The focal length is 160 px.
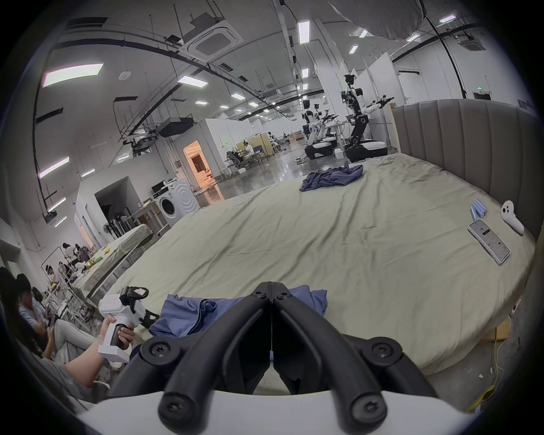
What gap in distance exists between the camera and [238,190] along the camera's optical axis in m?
4.038

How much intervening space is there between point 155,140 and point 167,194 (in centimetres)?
607.6

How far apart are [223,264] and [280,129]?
7.734 meters

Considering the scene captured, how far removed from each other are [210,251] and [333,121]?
4.804 meters

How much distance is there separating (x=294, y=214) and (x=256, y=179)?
12.871 feet

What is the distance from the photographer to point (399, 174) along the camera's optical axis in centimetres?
61.8

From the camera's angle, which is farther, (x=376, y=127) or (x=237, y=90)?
(x=237, y=90)

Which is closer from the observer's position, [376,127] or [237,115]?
[376,127]

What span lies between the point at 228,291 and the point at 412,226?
0.537 meters

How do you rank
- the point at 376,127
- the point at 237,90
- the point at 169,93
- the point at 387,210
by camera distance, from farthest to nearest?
1. the point at 237,90
2. the point at 169,93
3. the point at 376,127
4. the point at 387,210

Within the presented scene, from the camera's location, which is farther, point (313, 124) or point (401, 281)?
point (313, 124)

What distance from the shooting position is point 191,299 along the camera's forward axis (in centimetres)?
34.6

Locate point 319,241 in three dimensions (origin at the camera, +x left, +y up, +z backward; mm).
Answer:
(-137, -69, -450)

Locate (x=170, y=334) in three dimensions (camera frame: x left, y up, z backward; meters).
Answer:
(0.253, -0.293, -0.282)

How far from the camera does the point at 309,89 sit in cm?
598.7

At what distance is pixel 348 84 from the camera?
1.821 m

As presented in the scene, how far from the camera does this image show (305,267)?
0.384 metres

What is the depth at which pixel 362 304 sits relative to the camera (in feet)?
0.794

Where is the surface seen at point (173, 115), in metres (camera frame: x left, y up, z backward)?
(4.863, 5.088, -5.973)

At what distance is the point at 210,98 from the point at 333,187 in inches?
332.66

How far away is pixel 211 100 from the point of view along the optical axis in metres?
6.180

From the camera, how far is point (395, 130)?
844 mm

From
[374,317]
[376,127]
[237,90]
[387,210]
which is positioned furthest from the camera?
[237,90]
